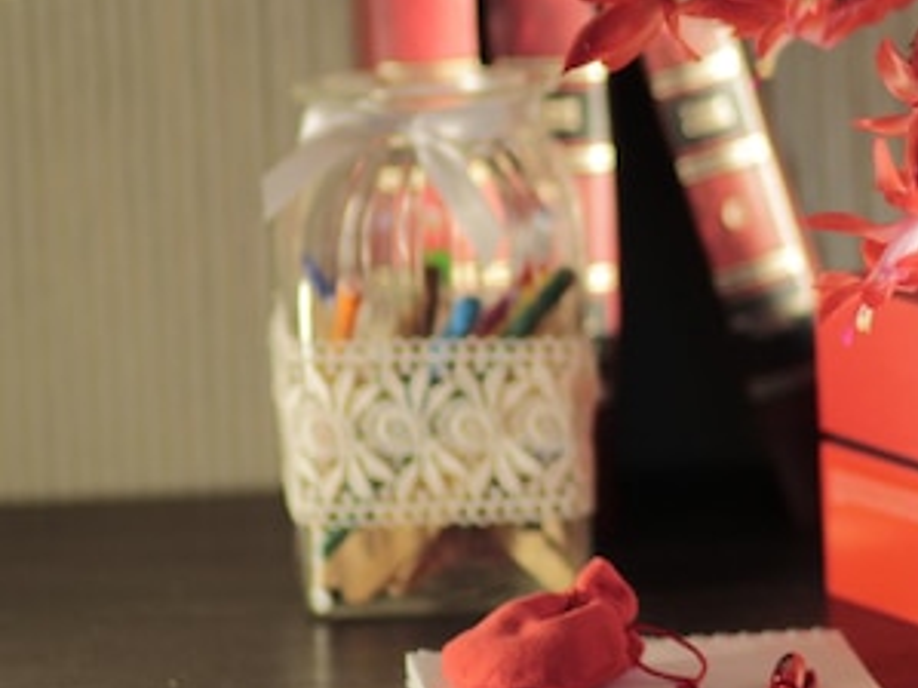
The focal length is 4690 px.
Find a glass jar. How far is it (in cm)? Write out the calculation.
Pixel: (431, 342)
Opposite edges: (419, 78), (443, 606)
Apparent span = √((443 - 419)² + (606 - 78)²) = 529 px
Actual span ≈ 19.9 cm
Distance = focal length × actual span / apparent span = 4690 × 19.9 / 529 = 176.4 cm
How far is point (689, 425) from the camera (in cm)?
203.2
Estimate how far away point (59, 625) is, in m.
1.76
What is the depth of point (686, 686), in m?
1.61
